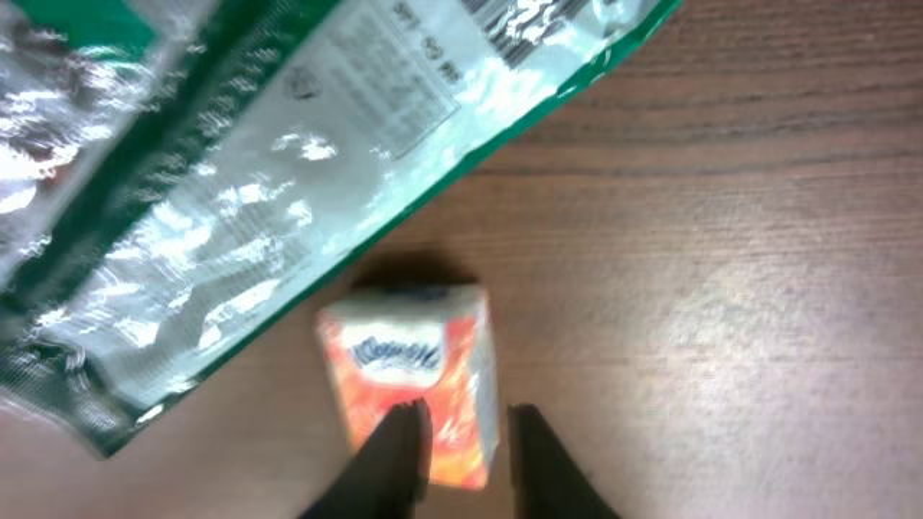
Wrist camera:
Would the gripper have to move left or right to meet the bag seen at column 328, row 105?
Left.
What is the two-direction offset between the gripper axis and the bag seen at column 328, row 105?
Left by 0.03 m / up by 0.06 m.
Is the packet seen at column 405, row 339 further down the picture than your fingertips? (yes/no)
No.
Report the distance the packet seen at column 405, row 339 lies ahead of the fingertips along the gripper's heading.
~0.05 m.
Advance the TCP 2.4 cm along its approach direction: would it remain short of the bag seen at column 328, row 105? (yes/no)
Yes.
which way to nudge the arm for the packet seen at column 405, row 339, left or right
Left.
